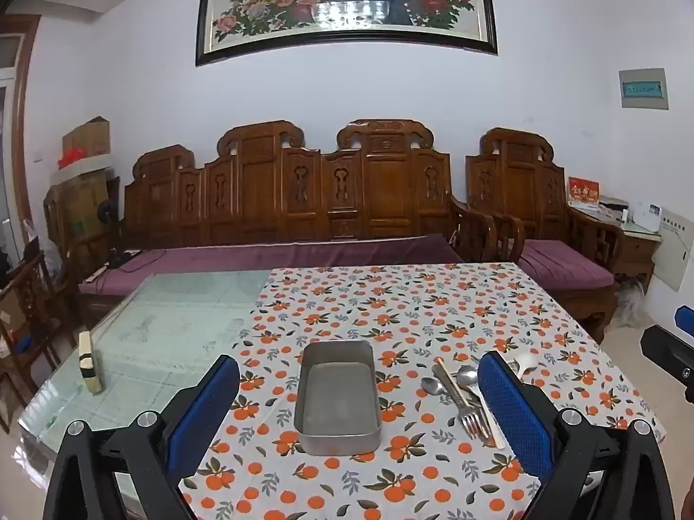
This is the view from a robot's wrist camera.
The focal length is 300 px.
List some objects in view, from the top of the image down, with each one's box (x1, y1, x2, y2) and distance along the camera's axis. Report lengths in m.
- carved wooden sofa: [69, 119, 497, 325], 1.546 m
- carved wooden sofa: [466, 128, 624, 342], 1.503 m
- black desk fan: [97, 199, 134, 270], 1.272 m
- rectangular metal tray: [294, 340, 381, 456], 0.439 m
- silver fork: [432, 357, 486, 439], 0.417 m
- metal spoon: [456, 365, 507, 450], 0.477 m
- metal spoon: [421, 377, 447, 396], 0.482 m

